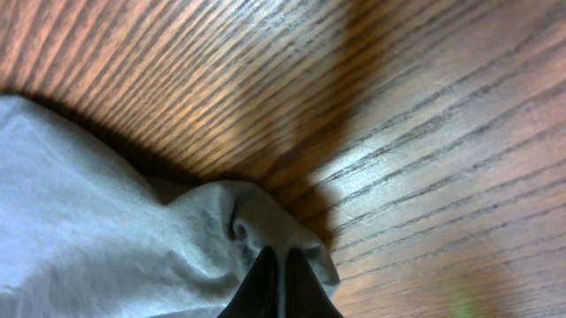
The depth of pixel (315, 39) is 3.0 inches.
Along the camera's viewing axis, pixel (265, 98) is 3.4 inches out.
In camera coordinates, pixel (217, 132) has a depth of 3.8 inches.
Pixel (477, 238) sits 4.1 inches from the camera.
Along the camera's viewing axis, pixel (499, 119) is 3.1 inches out.
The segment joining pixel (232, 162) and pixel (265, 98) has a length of 1.1 inches.
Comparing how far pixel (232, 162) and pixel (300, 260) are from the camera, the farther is pixel (232, 162).
